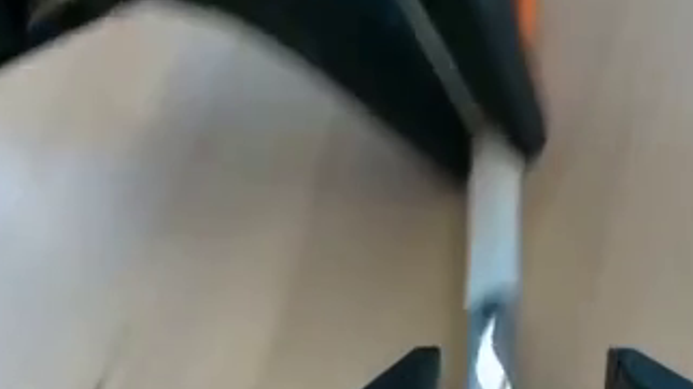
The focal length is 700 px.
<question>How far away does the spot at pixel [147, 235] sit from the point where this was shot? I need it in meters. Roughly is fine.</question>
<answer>0.19 m</answer>
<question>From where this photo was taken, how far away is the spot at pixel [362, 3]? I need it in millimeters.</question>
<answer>144 mm</answer>
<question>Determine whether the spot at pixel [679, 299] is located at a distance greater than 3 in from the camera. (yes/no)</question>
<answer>yes</answer>
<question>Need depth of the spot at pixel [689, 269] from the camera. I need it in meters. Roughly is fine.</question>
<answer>0.12 m</answer>
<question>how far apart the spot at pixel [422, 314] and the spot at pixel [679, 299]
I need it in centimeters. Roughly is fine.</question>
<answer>5 cm</answer>
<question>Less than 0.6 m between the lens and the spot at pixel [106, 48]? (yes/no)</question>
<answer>yes</answer>
